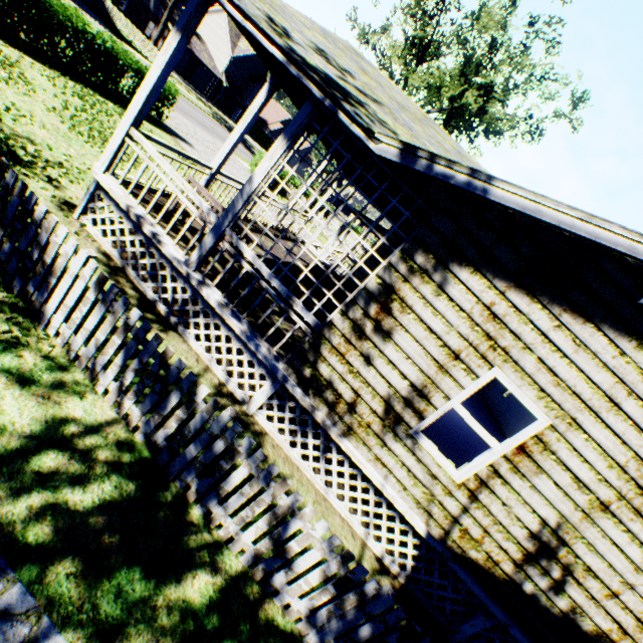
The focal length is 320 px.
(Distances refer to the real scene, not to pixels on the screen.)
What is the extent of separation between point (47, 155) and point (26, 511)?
7.61 m

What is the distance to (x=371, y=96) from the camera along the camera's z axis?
18.2 ft

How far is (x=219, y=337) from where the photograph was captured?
6.77m

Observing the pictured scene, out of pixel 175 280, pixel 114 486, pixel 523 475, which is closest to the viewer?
pixel 114 486

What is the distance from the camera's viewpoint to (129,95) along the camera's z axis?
14.6 metres

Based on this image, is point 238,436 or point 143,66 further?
point 143,66

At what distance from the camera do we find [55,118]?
8609 millimetres

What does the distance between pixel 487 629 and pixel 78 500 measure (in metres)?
7.58

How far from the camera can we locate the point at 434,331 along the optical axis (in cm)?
463

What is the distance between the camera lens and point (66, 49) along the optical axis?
12.2m

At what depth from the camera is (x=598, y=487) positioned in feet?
14.2

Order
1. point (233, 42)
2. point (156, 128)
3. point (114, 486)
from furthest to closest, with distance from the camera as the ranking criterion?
1. point (233, 42)
2. point (156, 128)
3. point (114, 486)

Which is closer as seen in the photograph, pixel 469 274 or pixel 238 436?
pixel 469 274

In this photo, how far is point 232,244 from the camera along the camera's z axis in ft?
20.6

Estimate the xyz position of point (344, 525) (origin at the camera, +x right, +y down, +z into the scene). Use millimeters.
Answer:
(381, 3448, 5422)

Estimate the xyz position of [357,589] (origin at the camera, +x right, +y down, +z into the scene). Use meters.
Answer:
(0.37, 2.80, 3.36)

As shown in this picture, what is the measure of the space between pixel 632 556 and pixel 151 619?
234 inches

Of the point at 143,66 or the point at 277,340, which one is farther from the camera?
the point at 143,66

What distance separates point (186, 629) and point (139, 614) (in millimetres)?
480

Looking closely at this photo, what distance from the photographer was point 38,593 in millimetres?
2535

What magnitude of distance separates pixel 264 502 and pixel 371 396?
2219 mm

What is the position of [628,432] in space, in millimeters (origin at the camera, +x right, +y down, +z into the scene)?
(3960, 1433, 4148)

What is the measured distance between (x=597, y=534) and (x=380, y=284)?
4.56 m
